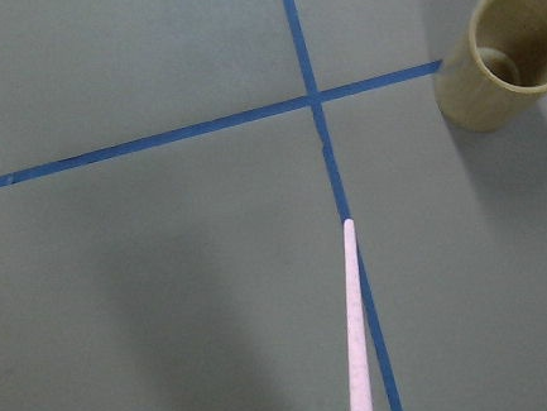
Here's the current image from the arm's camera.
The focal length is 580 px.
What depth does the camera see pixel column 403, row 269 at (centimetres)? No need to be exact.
Roughly 51 cm
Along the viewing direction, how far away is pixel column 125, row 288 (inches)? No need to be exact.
Roughly 21 in
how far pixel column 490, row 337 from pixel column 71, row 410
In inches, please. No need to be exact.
Roughly 15 in
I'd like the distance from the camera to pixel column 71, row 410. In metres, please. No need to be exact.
Roughly 0.53 m
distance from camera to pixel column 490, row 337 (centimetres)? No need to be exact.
Roughly 50 cm
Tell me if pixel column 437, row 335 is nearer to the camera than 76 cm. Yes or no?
Yes
